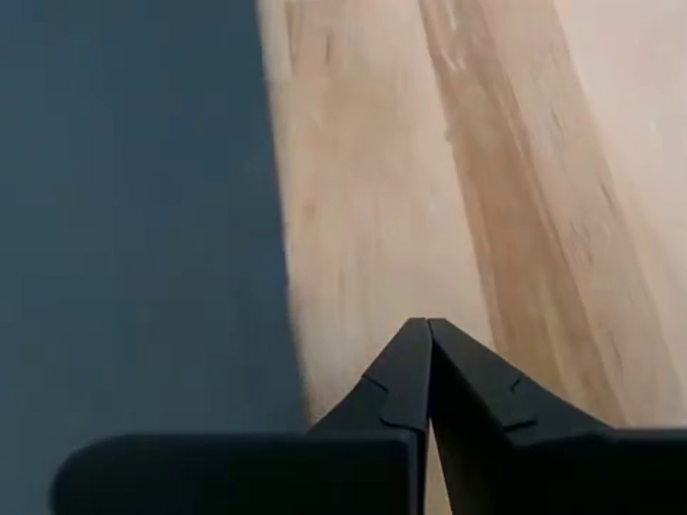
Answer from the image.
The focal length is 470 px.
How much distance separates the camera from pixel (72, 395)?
around 11.9 cm

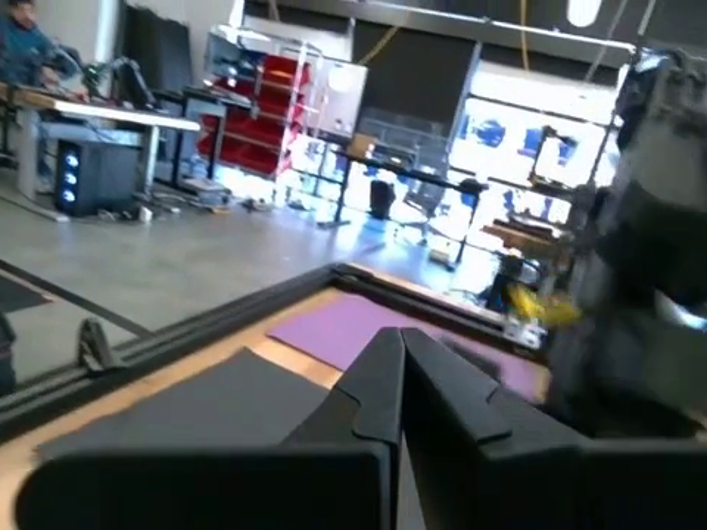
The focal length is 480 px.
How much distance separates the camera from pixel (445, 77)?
around 416.2 cm

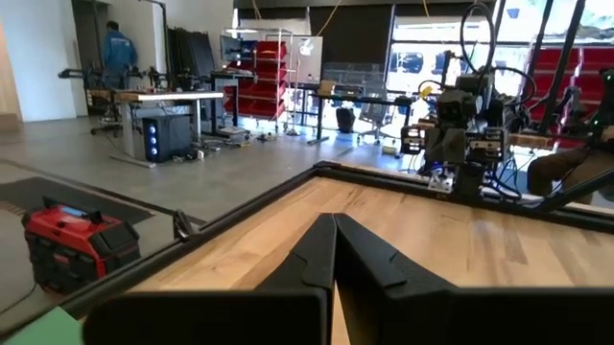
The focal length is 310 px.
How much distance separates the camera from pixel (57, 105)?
around 463.0 cm

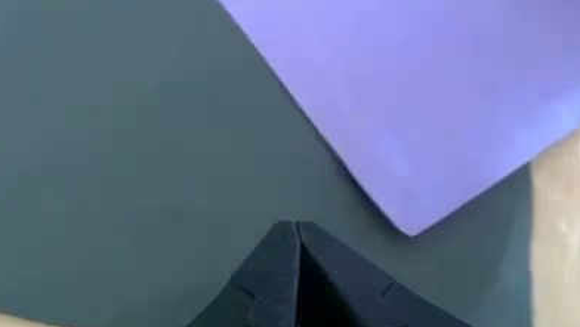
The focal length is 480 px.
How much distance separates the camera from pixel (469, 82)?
around 15.0 cm

